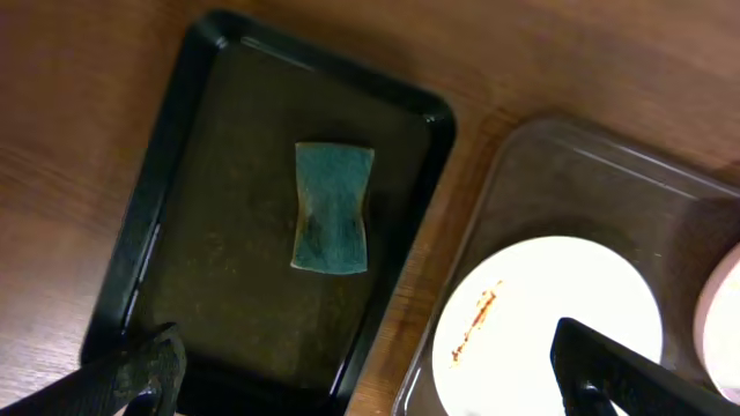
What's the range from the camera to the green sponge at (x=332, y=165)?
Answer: Depth: 10 inches.
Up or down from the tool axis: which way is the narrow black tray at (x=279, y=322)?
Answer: You'd move down.
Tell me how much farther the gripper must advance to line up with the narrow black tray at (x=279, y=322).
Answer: I'd say 6 inches.
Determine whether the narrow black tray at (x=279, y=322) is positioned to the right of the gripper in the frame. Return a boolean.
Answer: False
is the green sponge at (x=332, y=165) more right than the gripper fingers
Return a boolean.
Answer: False
